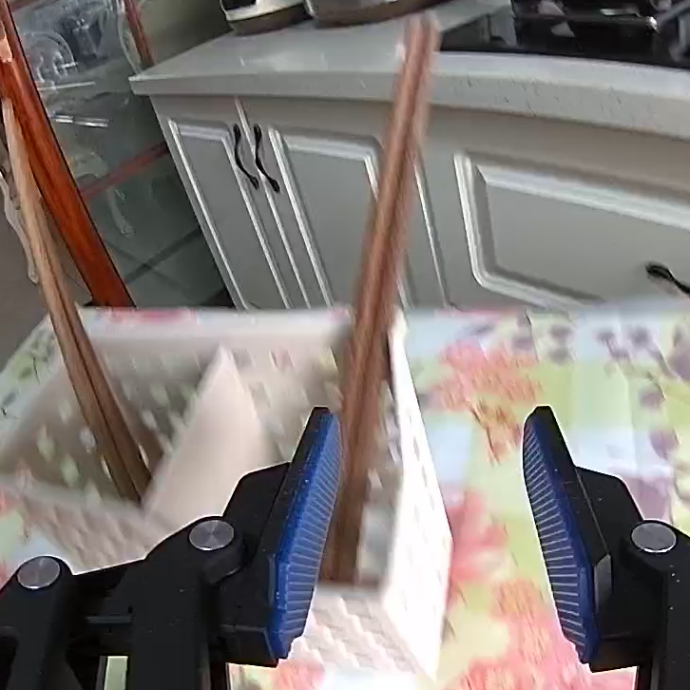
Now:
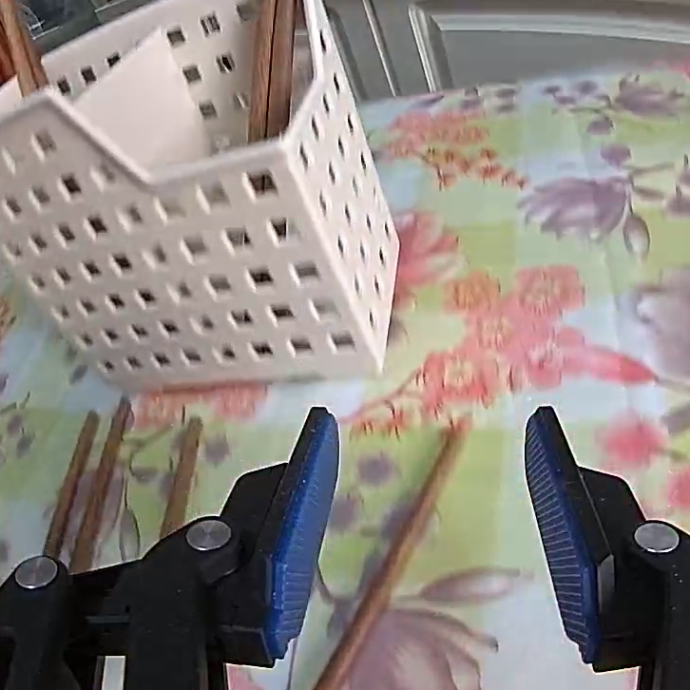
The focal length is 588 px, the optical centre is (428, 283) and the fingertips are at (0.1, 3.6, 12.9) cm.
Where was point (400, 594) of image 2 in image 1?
out of view
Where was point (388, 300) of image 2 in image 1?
[441, 593]
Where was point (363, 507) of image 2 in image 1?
out of view
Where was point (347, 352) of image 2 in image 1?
[401, 644]
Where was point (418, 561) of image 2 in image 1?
out of view
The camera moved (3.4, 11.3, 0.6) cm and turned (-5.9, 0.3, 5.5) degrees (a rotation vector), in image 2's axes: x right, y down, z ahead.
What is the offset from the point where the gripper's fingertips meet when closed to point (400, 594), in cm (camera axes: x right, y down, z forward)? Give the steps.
Same point in image 1: out of view, so can't triangulate
Depth: about 16.3 cm
Right of the camera: about -0.9 cm
Down from the camera: about 9.6 cm
Offset = (right, down, depth) - fingertips = (-0.9, 9.6, 16.3) - (0.1, 3.6, 12.9) = (-1.0, 6.0, 3.4) cm
Would closing now pinch that exact spot? no
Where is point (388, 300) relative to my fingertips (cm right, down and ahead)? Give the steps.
Same point in image 1: (441, 593)
Lens distortion: too large to triangulate
Depth: about 24.2 cm
Right of the camera = (x - centre x) * depth / focal length = (388 - 428) * 24.2 / 588 = -1.6 cm
Down from the camera = (y - centre y) * depth / focal length = (300 - 283) * 24.2 / 588 = 0.7 cm
Offset = (right, down, depth) - fingertips = (-1.6, 0.7, 24.2) - (0.1, 3.6, 12.9) = (-1.7, -2.9, 11.3) cm
Would closing now pinch that exact spot? no
